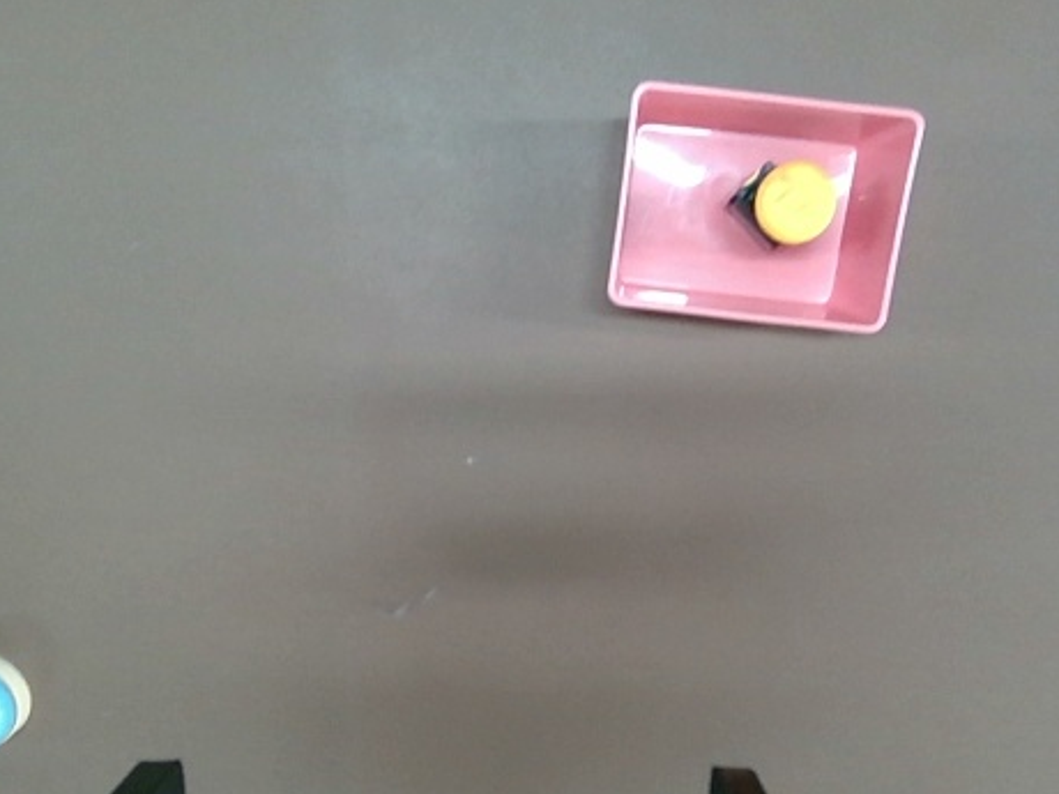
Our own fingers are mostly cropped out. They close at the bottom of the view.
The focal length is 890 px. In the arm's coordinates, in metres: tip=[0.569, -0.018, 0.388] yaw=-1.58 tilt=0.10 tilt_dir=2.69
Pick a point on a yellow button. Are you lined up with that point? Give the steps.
Yellow button: pixel (797, 192)
Where the gripper would land: (517, 431)
Gap right in the picture: about 0.141 m
Gap up in the picture: about 0.131 m
Picture right, in the arm's axes = (cos(yaw), sin(yaw)) = (cos(-1.58), sin(-1.58)) = (-0.009, -1.000)
Picture up, in the arm's axes = (-sin(yaw), cos(yaw)) = (1.000, -0.009)
Move = gap right * picture right + gap up * picture up = 0.141 * (-0.009, -1.000) + 0.131 * (1.000, -0.009) = (0.130, -0.142) m
New position = tip + move = (0.569, -0.018) + (0.130, -0.142) = (0.699, -0.160) m
Distance to move = sqrt(0.130^2 + (-0.142)^2) = 0.193 m
Lined up (within 0.02 m)? 0.193 >= 0.02, so no
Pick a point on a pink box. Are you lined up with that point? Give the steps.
Pink box: pixel (684, 256)
Where the gripper would land: (517, 431)
Gap right in the picture: about 0.099 m
Gap up in the picture: about 0.103 m
Picture right, in the arm's axes = (cos(yaw), sin(yaw)) = (cos(-1.58), sin(-1.58)) = (-0.009, -1.000)
Picture up, in the arm's axes = (-sin(yaw), cos(yaw)) = (1.000, -0.009)
Move = gap right * picture right + gap up * picture up = 0.099 * (-0.009, -1.000) + 0.103 * (1.000, -0.009) = (0.102, -0.100) m
New position = tip + move = (0.569, -0.018) + (0.102, -0.100) = (0.671, -0.118) m
Distance to move = sqrt(0.102^2 + (-0.100)^2) = 0.143 m
Lined up (within 0.02 m)? 0.143 >= 0.02, so no
